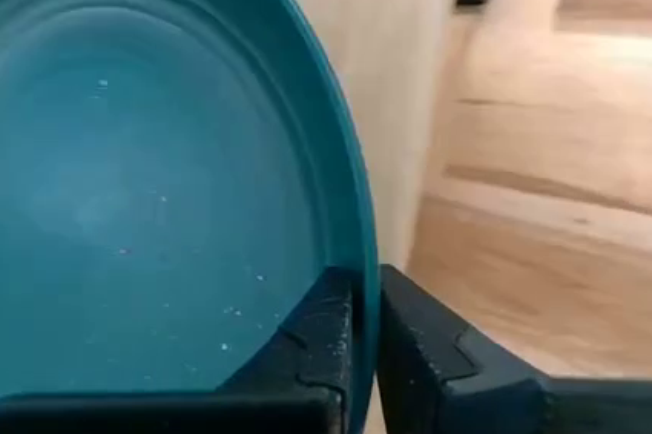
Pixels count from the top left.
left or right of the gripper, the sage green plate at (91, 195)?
left
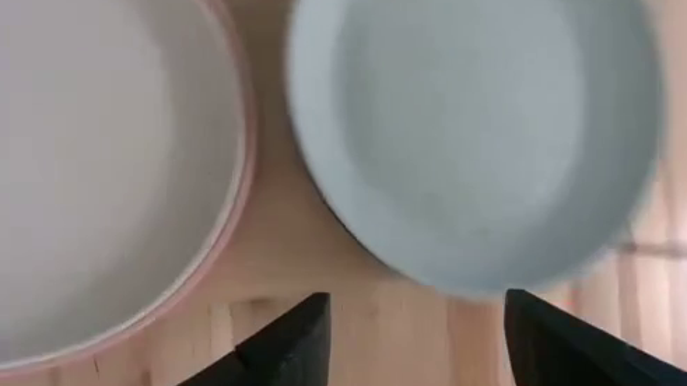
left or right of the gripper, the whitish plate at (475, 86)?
right
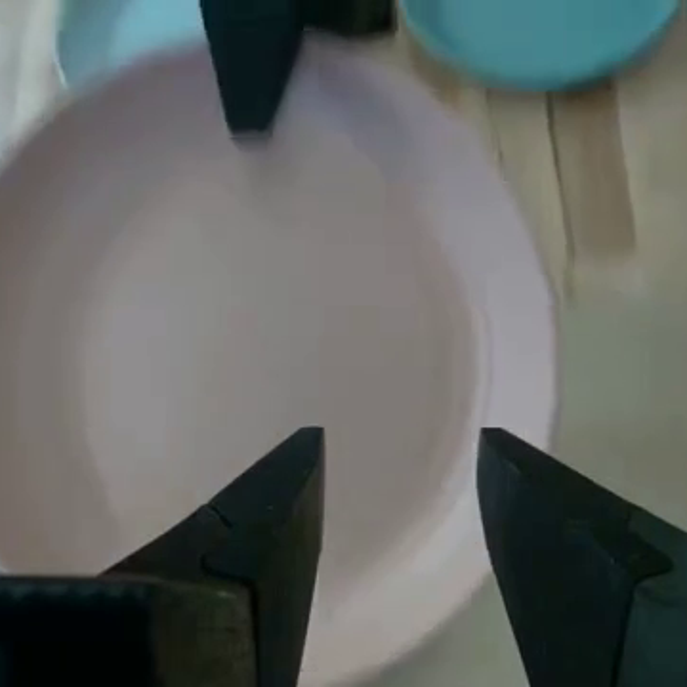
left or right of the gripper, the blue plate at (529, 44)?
right
